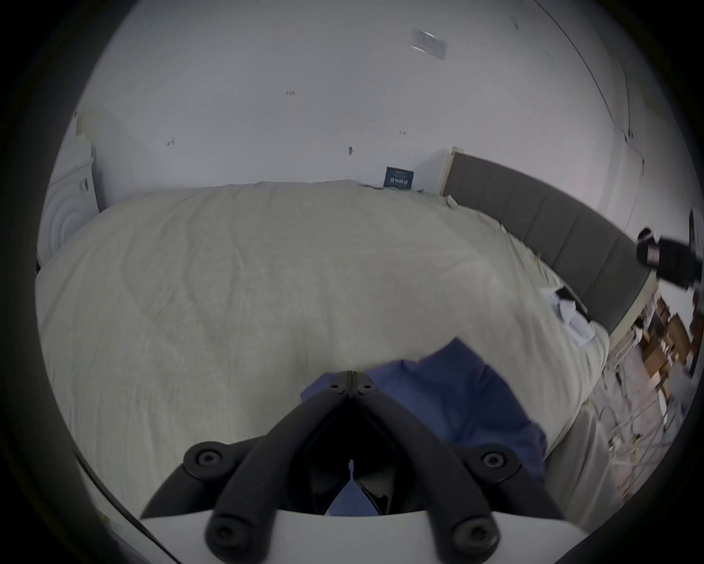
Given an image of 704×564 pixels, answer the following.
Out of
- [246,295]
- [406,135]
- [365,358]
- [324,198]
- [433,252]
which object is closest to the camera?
[365,358]

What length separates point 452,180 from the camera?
100.1 cm

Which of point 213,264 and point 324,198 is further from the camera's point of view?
point 324,198

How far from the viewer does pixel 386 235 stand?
51.4 cm

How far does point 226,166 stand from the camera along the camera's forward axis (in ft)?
2.72

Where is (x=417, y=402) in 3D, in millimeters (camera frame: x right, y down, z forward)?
(72, 133, 199)

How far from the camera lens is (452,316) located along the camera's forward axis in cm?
32.3

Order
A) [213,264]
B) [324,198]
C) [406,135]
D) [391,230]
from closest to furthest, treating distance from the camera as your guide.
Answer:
[213,264] → [391,230] → [324,198] → [406,135]

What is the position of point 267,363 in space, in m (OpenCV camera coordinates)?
(-0.098, 0.093, 0.215)

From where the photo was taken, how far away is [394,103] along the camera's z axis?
2.681 ft

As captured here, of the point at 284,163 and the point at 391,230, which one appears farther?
the point at 284,163

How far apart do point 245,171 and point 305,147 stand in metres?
0.33

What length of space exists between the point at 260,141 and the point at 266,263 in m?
0.85

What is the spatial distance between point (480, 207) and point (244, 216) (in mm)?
981

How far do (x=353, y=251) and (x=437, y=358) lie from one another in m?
0.27

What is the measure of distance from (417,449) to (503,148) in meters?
1.82

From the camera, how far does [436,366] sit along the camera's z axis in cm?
23.5

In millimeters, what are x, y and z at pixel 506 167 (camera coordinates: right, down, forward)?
(675, -507, 658)

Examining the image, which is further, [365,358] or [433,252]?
[433,252]

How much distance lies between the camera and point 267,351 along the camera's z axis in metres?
0.23

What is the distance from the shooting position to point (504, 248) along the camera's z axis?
57.7 centimetres

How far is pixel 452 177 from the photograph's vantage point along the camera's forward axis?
100.2 centimetres

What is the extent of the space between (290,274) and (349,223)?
26.7 centimetres
